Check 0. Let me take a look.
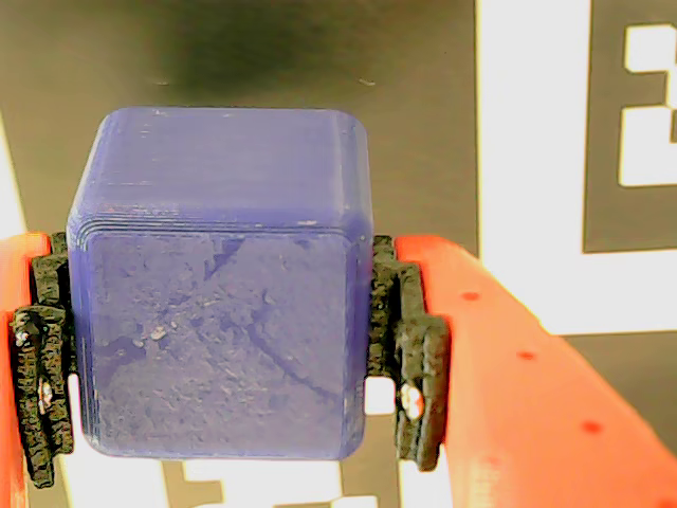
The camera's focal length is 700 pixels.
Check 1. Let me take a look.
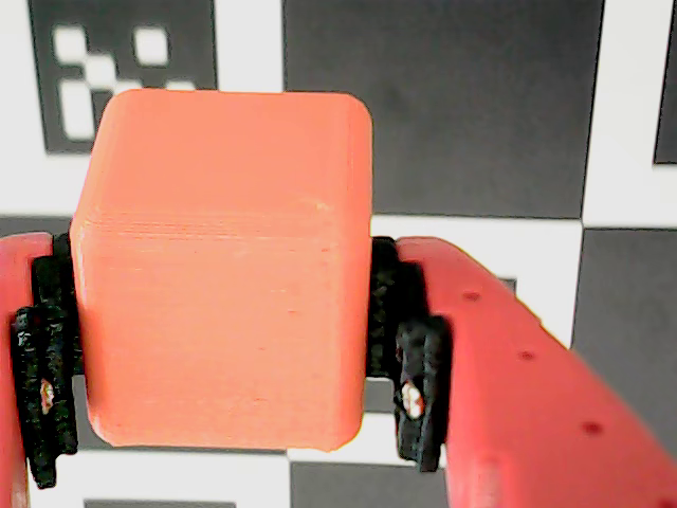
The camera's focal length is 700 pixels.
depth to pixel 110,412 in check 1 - 10.2 cm
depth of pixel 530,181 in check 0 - 7.0 cm
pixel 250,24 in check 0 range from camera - 6.3 cm
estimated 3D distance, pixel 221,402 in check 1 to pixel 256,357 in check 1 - 1.0 cm
